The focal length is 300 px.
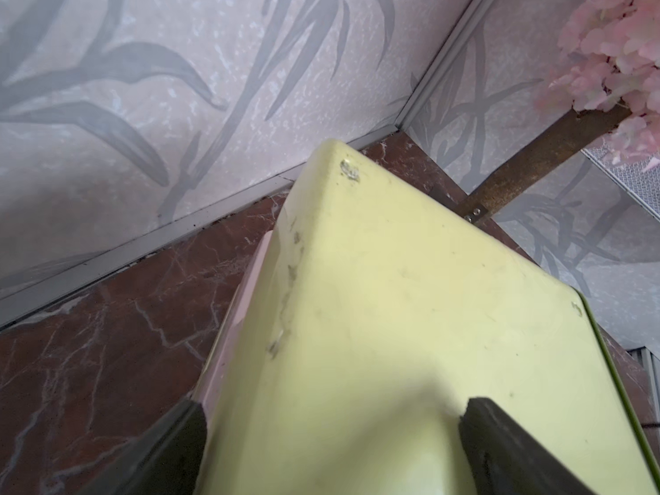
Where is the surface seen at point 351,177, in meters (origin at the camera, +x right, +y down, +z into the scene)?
(0.010, -0.028, 0.130)

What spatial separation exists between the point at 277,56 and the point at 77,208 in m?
0.226

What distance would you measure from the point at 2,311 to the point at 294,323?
0.981 feet

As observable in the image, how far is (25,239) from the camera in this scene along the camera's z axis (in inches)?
9.46

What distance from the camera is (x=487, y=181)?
49.2 cm

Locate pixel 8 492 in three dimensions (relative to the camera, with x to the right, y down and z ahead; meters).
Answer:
(-0.207, 0.148, 0.195)

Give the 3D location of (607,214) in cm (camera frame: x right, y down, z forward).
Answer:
(56.5, -6.3, 59.8)

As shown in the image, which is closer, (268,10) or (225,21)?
(225,21)

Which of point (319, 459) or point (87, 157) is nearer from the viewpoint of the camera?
point (319, 459)

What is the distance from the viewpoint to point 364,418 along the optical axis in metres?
0.082

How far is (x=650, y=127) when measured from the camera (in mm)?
320

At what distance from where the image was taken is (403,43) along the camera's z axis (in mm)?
499

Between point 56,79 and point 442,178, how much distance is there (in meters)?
0.639

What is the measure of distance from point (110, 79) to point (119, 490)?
0.776 feet

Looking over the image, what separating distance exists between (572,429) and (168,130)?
1.087 feet

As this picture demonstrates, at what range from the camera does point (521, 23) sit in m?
0.552

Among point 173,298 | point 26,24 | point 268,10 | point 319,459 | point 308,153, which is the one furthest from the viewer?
point 308,153

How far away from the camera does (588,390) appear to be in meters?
0.139

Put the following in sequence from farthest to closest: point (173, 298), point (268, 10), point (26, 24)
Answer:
1. point (173, 298)
2. point (268, 10)
3. point (26, 24)

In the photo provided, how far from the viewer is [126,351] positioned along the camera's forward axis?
0.260 m

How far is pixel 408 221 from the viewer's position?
0.134m

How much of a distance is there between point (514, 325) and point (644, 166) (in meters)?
0.365

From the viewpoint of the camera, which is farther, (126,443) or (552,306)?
(126,443)
